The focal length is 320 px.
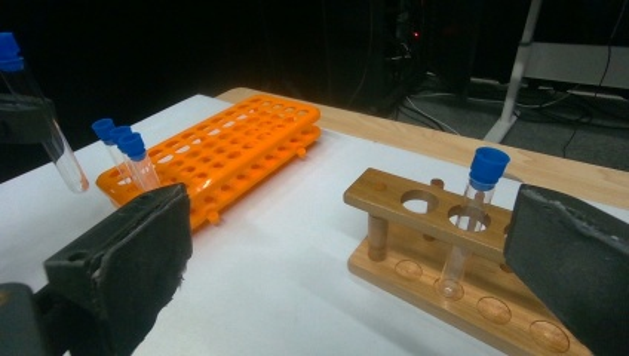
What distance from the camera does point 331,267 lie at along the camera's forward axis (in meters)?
0.272

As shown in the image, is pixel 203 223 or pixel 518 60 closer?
pixel 203 223

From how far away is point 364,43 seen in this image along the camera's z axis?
57.87 inches

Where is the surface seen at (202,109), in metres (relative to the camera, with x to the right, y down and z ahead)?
(-0.200, -0.123, 0.579)

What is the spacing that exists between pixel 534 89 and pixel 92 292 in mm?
2254

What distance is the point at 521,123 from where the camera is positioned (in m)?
1.576

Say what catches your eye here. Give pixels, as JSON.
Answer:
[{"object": "wooden rack", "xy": [447, 252]}]

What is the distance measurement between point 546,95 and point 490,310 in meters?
1.997

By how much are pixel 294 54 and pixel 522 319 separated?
5.037 ft

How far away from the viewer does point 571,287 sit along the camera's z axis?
0.065m

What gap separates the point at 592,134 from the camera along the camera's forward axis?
1.435 metres

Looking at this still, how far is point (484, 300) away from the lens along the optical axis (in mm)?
217

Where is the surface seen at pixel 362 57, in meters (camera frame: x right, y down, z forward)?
(0.229, -0.565, 1.509)

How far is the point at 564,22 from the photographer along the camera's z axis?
1.476 metres

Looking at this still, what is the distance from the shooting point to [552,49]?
1.323m

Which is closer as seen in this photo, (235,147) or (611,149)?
(235,147)

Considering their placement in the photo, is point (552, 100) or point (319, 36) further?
point (552, 100)

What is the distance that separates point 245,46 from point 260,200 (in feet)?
4.645
